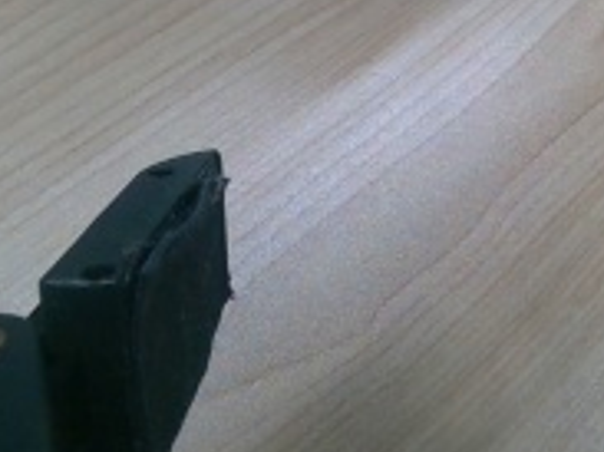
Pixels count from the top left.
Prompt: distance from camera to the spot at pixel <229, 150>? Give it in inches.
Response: Estimated at 6.2 in.

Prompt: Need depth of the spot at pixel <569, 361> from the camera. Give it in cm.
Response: About 13.6 cm from the camera.

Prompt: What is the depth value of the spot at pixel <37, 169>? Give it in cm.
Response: Roughly 15.7 cm.

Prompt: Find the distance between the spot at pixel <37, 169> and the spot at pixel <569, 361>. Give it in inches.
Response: ~4.6 in

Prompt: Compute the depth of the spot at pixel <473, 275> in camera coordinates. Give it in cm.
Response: About 14.4 cm.

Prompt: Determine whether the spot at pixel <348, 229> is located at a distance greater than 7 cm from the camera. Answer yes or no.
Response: Yes

